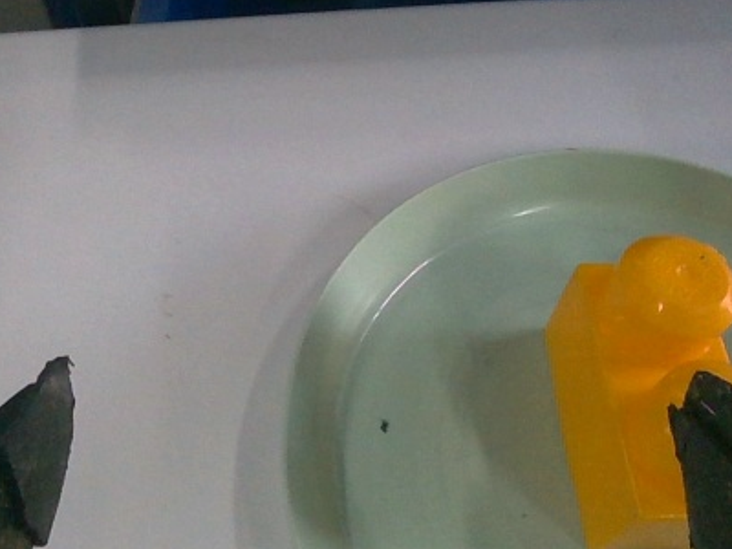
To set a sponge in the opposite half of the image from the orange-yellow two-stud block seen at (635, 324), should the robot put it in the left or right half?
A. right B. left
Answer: B
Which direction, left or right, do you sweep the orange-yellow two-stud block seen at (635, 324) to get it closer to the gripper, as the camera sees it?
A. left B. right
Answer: A
